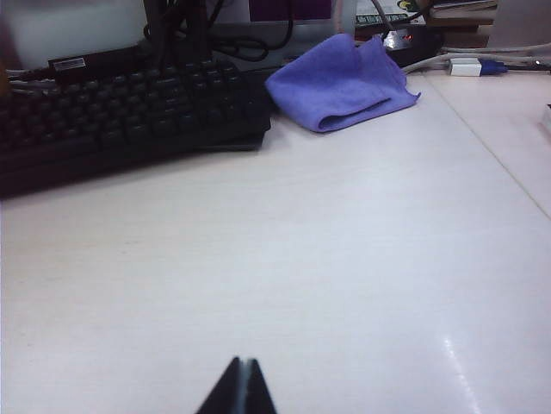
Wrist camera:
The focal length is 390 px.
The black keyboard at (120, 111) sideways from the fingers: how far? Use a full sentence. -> For the fingers to line up with the black keyboard at (120, 111), the hand should shift 157 mm to the left.
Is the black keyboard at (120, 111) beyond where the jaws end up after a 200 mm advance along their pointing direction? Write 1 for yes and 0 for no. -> 1
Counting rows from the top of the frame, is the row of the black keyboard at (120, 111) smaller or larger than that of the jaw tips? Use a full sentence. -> The row number is smaller for the black keyboard at (120, 111).
